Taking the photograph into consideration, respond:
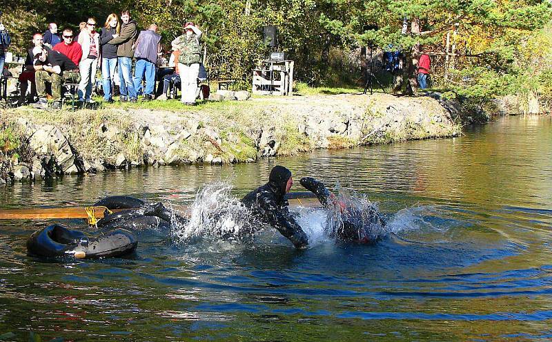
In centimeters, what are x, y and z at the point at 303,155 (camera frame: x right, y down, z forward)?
(79, -45, 2144)

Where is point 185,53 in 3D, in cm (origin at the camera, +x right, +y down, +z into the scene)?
(-235, -307, 1980)

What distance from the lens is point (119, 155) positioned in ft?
58.2

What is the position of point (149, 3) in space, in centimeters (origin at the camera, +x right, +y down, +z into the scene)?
(-523, -690, 3128)

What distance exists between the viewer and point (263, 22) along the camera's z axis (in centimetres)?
3030

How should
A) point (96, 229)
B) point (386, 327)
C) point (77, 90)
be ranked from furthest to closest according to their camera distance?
1. point (77, 90)
2. point (96, 229)
3. point (386, 327)

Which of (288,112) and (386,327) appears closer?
(386,327)

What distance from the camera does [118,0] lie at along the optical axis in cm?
3209

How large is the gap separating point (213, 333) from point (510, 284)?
3.74 meters

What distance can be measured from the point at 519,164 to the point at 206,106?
8.53 m

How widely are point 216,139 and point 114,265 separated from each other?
9895 millimetres

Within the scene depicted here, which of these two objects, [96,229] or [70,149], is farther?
[70,149]

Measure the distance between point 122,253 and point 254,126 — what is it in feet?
36.5

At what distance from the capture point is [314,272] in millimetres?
9344

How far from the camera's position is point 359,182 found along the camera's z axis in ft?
53.4

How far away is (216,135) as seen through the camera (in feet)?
63.0

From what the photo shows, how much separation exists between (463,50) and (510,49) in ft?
46.2

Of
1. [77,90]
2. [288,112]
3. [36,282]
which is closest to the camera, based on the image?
[36,282]

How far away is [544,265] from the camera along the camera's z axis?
9.65 meters

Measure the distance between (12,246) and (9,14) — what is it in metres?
20.9

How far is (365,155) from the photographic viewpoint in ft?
72.2

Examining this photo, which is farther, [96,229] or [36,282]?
[96,229]

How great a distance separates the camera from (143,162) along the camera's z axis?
1820 cm
